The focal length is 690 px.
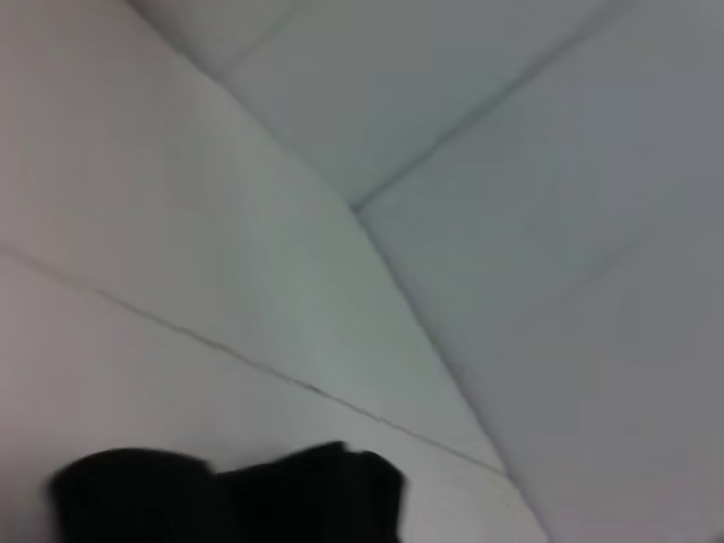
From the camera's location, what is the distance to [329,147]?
3.702 ft

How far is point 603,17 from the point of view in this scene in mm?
1130

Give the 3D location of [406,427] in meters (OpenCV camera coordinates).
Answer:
(0.053, 0.153, 0.696)

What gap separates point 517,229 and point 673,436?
372mm

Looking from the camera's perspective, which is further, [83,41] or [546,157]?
[546,157]

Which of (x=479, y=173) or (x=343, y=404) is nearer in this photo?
(x=343, y=404)

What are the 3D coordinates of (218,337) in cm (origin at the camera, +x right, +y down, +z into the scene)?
(-9.4, 4.3, 47.8)

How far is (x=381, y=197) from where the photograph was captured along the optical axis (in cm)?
123.2

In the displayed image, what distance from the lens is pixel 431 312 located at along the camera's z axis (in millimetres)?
1094

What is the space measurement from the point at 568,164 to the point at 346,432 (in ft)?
2.231

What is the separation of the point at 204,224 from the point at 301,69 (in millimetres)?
492

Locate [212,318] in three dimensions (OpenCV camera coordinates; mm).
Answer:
(-101, 30, 489)

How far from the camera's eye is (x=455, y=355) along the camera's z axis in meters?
1.046

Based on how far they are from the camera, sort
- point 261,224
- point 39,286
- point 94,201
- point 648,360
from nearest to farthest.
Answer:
point 39,286 → point 94,201 → point 261,224 → point 648,360

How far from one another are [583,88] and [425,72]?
252mm

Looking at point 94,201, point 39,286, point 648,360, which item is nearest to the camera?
point 39,286

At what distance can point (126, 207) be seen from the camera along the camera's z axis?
489 millimetres

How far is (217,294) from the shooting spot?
523 millimetres

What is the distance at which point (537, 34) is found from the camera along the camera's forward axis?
1.125m

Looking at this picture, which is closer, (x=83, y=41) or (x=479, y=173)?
(x=83, y=41)

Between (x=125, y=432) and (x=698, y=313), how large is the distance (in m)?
0.787

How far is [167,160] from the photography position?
2.027 ft

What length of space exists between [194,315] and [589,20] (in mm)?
940
